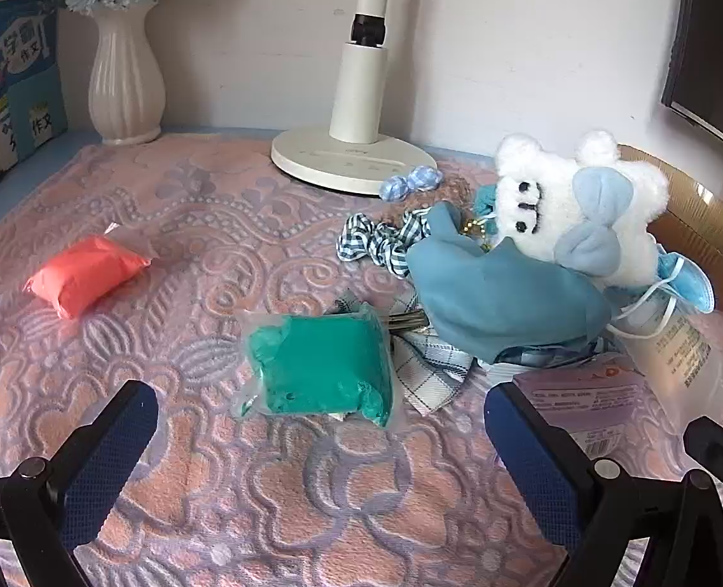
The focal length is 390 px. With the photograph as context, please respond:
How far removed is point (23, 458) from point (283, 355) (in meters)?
0.12

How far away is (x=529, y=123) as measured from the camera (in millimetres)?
446

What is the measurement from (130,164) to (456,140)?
0.38 metres

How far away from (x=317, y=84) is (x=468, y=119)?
0.630ft

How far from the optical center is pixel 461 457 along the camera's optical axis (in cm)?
15.4

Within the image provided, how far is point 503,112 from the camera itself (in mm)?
437

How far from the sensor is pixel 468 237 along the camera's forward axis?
21.1 cm

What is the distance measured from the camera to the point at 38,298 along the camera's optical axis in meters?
0.17

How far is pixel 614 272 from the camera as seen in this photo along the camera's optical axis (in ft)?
0.52

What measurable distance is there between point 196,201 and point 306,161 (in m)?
0.10

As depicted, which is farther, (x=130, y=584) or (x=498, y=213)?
(x=498, y=213)

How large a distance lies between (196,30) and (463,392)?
0.46 metres

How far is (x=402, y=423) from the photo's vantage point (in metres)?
0.16

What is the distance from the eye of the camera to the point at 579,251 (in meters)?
0.15

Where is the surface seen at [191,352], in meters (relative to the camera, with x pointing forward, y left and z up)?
(0.170, 0.079, -0.029)

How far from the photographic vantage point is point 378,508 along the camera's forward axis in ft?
0.44

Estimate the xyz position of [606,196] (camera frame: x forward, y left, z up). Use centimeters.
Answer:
(14.4, -10.9, 4.0)

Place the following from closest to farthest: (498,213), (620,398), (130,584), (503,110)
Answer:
(130,584), (620,398), (498,213), (503,110)

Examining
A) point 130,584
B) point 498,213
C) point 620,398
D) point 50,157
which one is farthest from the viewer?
point 50,157

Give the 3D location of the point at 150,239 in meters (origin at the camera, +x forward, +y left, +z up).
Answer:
(0.223, 0.135, 0.034)

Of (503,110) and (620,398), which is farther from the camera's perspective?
(503,110)

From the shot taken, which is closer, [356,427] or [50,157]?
[356,427]
